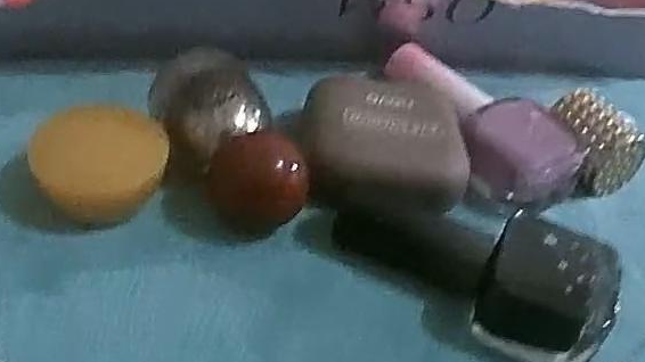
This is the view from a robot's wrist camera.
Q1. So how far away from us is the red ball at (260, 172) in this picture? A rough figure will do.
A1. Maybe 18 centimeters.

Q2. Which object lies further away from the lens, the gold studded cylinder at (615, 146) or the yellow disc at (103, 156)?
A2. That would be the gold studded cylinder.

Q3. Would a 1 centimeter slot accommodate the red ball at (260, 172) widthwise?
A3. No.

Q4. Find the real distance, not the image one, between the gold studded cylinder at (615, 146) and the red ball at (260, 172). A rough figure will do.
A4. It comes to 12 centimeters.

